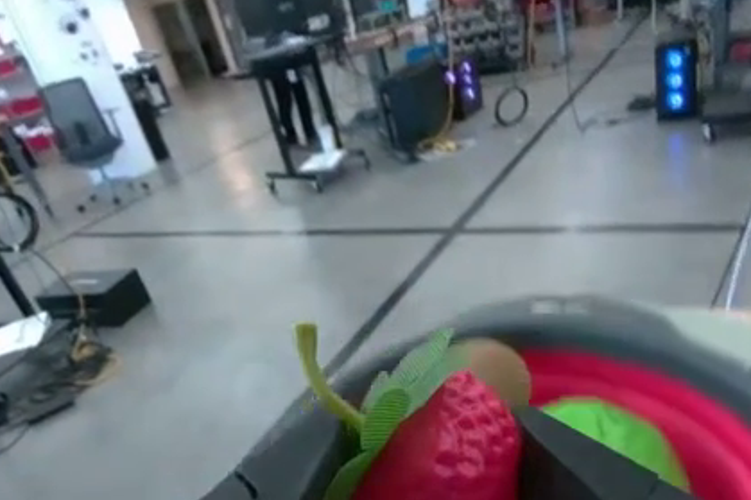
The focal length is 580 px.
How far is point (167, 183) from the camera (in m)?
4.960
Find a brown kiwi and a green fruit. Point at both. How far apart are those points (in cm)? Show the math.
Brown kiwi: pixel (497, 364), depth ≈ 25.2 cm
Green fruit: pixel (595, 418), depth ≈ 21.7 cm
Difference in the image plane ≈ 3.5 cm
Depth difference = 25.2 - 21.7 = 3.5 cm
Distance = √(difference in the image plane² + depth difference²) = √(3.5² + 3.5²) = 4.9 cm
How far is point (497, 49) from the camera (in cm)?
482.5
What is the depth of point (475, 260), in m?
2.620
